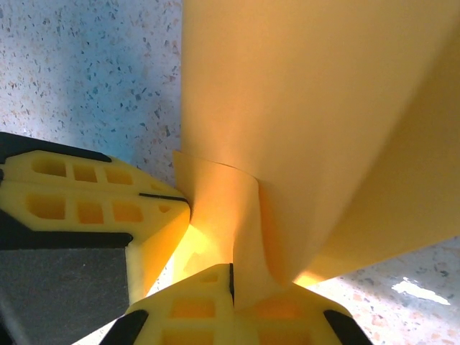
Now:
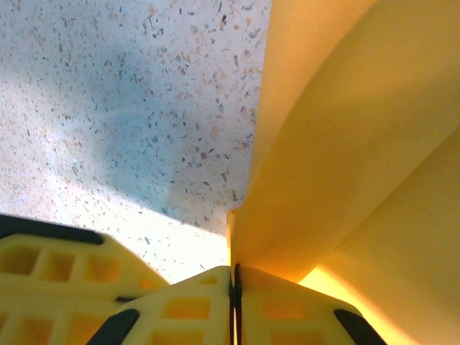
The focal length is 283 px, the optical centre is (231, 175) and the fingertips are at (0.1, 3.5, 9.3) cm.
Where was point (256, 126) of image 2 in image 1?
[179, 58]
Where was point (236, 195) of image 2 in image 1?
[169, 129]
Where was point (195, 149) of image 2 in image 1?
[130, 92]
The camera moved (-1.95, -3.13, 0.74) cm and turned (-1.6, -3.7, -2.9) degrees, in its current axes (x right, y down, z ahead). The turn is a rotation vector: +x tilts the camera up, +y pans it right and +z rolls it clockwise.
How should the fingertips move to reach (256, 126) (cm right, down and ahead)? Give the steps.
In image 1: (179, 58)
Lens distortion: small
With the camera's turn undone = (179, 58) rotated by (1.6, 3.7, 2.9) degrees = (203, 48)
Shift in y = 48 - 126 = -78 px
Pixels from centre = 48 - 175 = -127 px
Depth = (focal length * move down - pixels from centre * move ahead) / shift = (283 * (-3.13) - (-127) * 0.74) / (-78) = (-885.79 - (-93.98)) / (-78) = -791.81 / (-78) = 10.2 cm
Right of the camera = (x - centre x) * depth / focal length = (256 - 231) * 10.2 / 283 = 0.9 cm
Down from the camera = (y - centre y) * depth / focal length = (126 - 175) * 10.2 / 283 = -1.8 cm
Offset = (right, down, depth) - fingertips = (0.9, -1.8, 10.2) - (0.1, 3.5, 9.3) = (0.8, -5.3, 0.9) cm
Between the fingers? no
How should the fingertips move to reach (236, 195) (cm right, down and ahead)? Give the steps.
In image 1: (169, 129)
Lens distortion: small
With the camera's turn undone = (169, 129) rotated by (1.6, 3.7, 2.9) degrees = (190, 119)
Shift in y = 119 - 195 = -76 px
Pixels from centre = 119 - 175 = -56 px
Depth = (focal length * move down - pixels from centre * move ahead) / shift = (283 * (-3.13) - (-56) * 0.74) / (-76) = (-885.79 - (-41.44)) / (-76) = -844.35 / (-76) = 11.1 cm
Right of the camera = (x - centre x) * depth / focal length = (236 - 231) * 11.1 / 283 = 0.2 cm
Down from the camera = (y - centre y) * depth / focal length = (195 - 175) * 11.1 / 283 = 0.8 cm
Offset = (right, down, depth) - fingertips = (0.2, 0.8, 11.1) - (0.1, 3.5, 9.3) = (0.1, -2.7, 1.8) cm
Between the fingers? no
